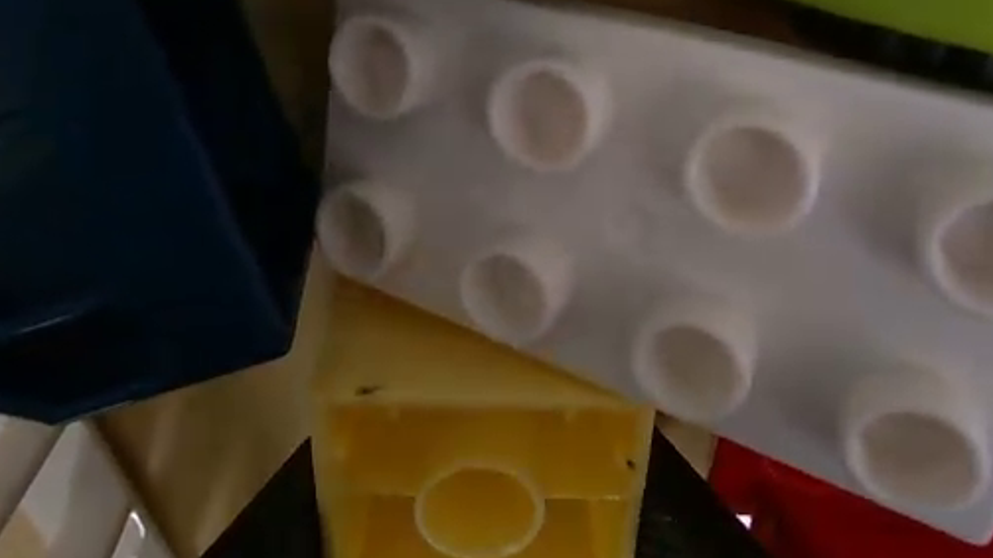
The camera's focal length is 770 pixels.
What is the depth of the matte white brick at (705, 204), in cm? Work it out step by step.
True span ≈ 2.9 cm
Endpoints: (661, 406), (741, 40)
Span in pixels = √((741 − 661)² + (406 − 40)²) = 375 px
Depth = focal length × true span ÷ span in pixels = 770 × 2.9 ÷ 375 = 6.0 cm
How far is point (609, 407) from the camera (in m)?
0.07
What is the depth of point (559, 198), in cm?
6.2
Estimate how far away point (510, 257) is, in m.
0.06
